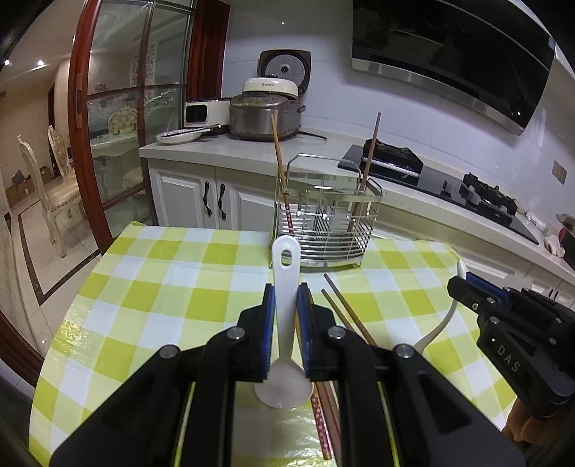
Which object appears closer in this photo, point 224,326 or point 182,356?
point 182,356

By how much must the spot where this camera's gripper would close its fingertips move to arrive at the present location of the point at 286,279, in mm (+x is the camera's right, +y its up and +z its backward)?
(0, 12, 14)

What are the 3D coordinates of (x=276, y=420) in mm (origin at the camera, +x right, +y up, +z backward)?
(-10, -187, -167)

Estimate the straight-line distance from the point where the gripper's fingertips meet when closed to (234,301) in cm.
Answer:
18.9

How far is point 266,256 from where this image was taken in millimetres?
385

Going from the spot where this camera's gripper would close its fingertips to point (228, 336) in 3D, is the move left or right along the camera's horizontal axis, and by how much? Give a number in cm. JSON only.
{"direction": "left", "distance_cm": 2.2}

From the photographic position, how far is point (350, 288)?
0.337 m

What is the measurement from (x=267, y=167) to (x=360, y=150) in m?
0.443

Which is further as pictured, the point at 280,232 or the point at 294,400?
the point at 280,232

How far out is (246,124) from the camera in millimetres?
710

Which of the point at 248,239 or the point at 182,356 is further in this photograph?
the point at 248,239

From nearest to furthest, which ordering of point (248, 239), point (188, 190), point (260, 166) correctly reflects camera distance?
1. point (248, 239)
2. point (260, 166)
3. point (188, 190)

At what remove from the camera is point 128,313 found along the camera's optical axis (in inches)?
9.56

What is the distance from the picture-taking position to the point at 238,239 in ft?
1.363

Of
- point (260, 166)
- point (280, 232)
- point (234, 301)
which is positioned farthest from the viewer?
point (260, 166)

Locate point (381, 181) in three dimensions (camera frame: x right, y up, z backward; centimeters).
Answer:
(23.7, 13.8, -51.0)

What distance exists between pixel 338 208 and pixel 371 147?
134mm

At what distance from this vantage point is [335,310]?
0.975 ft

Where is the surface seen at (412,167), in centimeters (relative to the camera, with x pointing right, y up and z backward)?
(40.2, 22.2, -60.5)

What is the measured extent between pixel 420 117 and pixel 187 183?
1032mm

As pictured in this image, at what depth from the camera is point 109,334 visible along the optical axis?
0.678 feet

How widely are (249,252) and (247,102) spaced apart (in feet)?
1.919

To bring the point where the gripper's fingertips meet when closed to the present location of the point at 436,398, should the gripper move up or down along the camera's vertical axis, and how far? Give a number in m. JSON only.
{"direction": "down", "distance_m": 0.017}

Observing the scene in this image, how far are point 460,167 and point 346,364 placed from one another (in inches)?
46.20

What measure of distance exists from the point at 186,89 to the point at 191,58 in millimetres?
189

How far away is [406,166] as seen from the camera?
61.4cm

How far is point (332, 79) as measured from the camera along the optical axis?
2.726ft
